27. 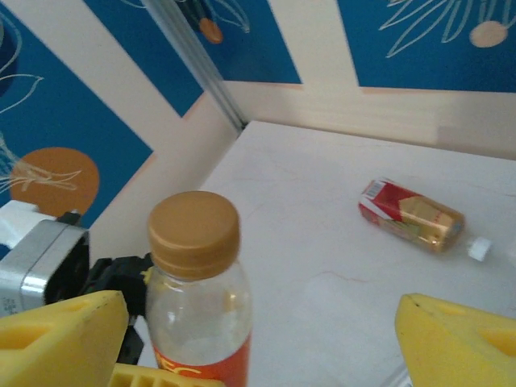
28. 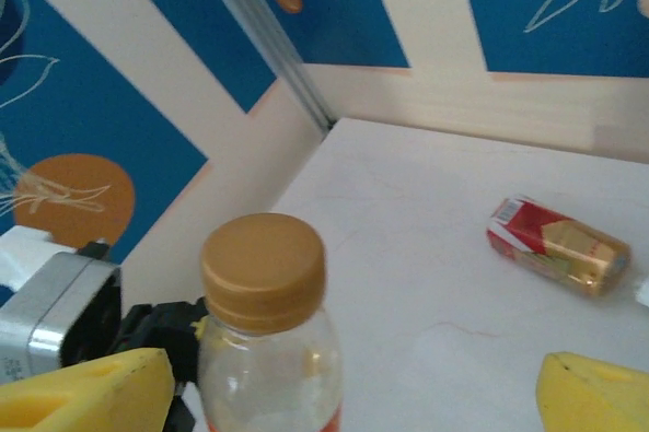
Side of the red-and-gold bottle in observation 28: right.
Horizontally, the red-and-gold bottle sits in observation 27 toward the right.
